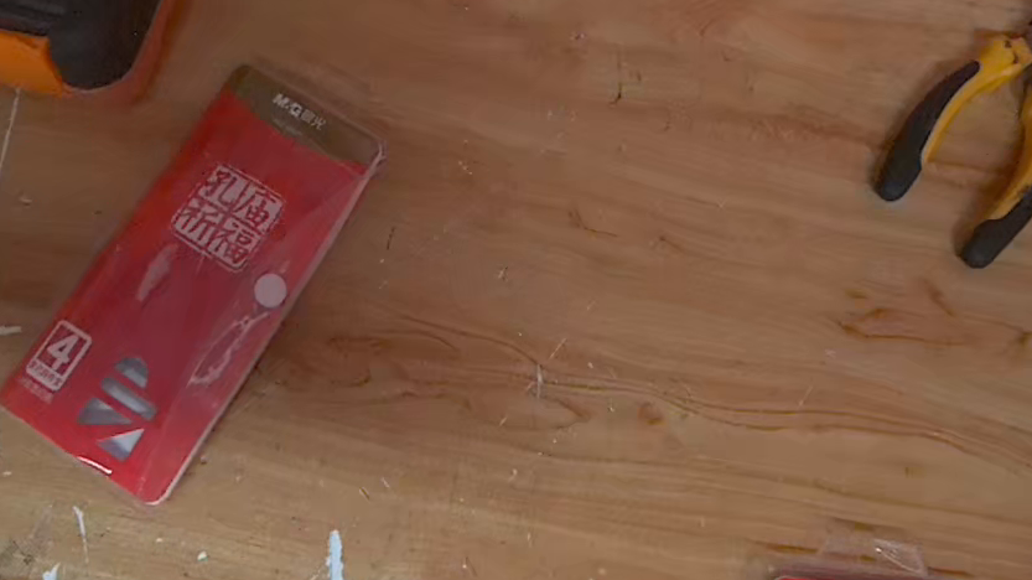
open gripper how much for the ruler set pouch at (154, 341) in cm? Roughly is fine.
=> 8 centimeters
